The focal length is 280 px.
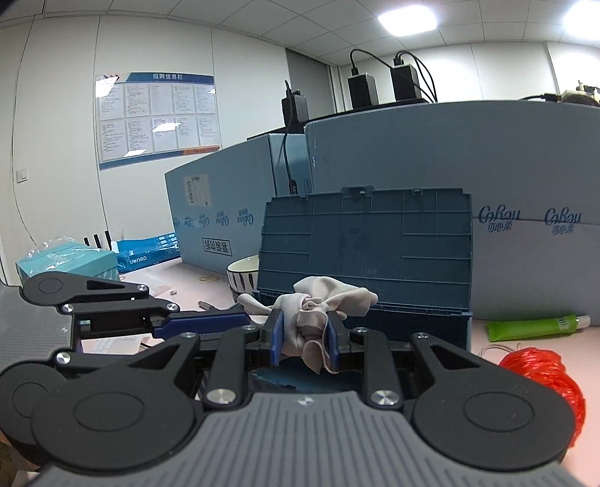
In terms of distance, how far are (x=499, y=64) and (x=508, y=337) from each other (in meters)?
4.02

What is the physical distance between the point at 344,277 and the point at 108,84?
7.580ft

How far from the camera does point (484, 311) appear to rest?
0.29 m

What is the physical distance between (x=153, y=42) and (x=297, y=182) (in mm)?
2392

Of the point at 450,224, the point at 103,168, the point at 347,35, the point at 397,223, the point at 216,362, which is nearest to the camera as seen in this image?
the point at 216,362

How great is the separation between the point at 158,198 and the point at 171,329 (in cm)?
216.8

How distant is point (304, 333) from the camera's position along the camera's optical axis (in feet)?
0.45

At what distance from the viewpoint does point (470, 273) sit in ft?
0.60

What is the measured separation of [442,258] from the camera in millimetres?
198

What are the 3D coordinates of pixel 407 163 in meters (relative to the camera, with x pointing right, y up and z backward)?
(0.126, 0.102, -0.308)

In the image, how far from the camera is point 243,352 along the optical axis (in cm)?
8.2

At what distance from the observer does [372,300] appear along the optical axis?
0.566 ft

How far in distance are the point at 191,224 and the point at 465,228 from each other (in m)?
0.64

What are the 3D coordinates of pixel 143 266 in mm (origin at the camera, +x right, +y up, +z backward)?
(-503, -56, -774)

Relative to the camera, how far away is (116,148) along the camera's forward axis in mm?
1619

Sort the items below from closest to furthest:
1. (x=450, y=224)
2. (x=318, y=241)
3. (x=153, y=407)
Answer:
(x=153, y=407) → (x=450, y=224) → (x=318, y=241)

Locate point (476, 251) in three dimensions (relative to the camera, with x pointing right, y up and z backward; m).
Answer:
(0.205, -0.004, -0.286)

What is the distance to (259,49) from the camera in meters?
2.57

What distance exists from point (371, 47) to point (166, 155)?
303.6cm

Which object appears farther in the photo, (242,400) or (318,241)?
(318,241)

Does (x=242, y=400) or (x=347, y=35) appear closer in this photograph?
(x=242, y=400)

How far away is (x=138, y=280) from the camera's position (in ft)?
1.98

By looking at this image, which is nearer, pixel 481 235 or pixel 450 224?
pixel 450 224
